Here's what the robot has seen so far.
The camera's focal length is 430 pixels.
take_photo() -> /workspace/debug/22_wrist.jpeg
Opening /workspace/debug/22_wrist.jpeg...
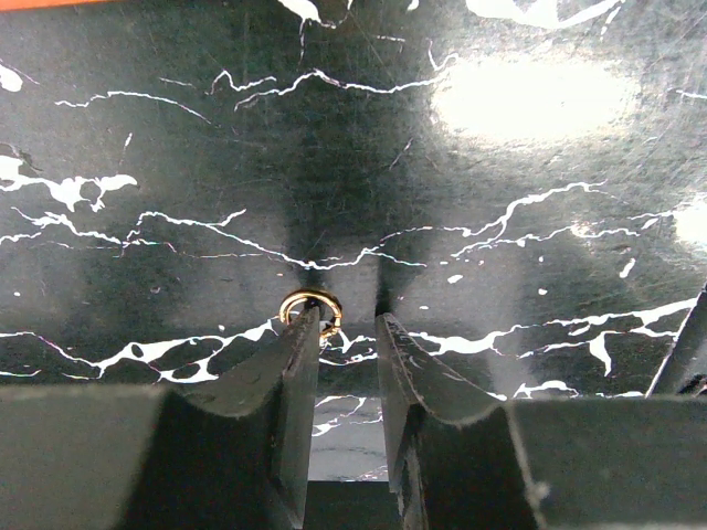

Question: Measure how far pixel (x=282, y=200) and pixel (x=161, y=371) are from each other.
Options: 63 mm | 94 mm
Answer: 94 mm

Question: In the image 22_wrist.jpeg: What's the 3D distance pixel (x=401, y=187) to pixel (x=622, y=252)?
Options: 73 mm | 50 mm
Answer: 73 mm

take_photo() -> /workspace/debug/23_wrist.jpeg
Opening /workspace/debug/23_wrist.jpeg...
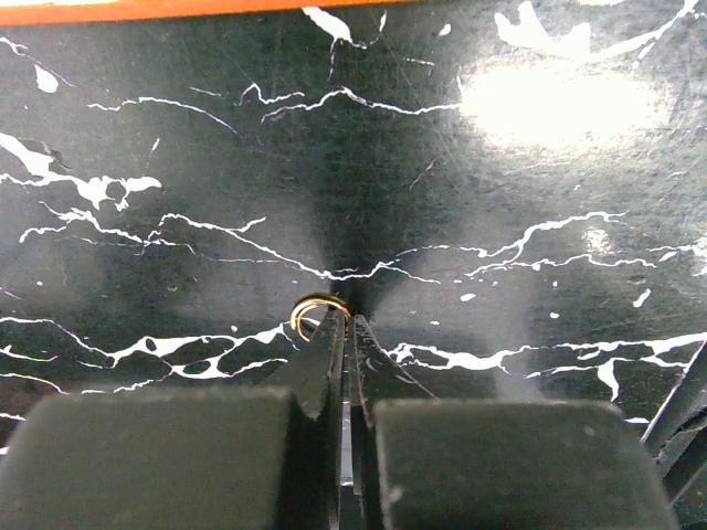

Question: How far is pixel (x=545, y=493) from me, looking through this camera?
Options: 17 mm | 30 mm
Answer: 30 mm

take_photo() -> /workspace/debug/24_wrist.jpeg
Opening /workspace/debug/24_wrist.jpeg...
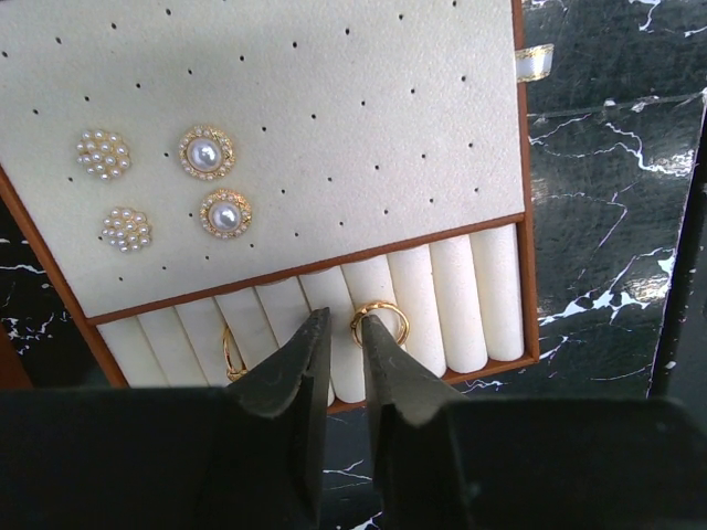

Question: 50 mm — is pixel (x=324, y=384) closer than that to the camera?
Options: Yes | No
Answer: No

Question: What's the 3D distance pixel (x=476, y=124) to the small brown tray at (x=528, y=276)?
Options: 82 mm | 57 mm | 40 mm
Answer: 57 mm

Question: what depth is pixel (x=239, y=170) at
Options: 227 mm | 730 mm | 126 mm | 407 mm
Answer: 126 mm

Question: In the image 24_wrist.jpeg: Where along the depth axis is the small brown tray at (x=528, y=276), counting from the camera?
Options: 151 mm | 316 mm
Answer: 151 mm

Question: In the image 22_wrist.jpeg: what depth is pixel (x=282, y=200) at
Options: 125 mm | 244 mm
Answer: 125 mm

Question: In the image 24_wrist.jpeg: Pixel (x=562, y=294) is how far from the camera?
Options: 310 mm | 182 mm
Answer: 182 mm

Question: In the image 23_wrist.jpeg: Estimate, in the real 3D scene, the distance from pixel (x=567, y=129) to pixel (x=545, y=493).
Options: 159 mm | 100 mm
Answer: 100 mm

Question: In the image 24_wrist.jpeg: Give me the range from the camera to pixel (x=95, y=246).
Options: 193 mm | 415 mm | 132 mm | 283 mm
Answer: 132 mm

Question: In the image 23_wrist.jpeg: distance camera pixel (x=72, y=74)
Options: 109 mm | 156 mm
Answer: 109 mm

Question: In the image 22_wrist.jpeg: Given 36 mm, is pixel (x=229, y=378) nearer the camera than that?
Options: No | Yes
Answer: No

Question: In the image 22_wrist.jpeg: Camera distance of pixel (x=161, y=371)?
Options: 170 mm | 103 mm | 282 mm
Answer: 170 mm

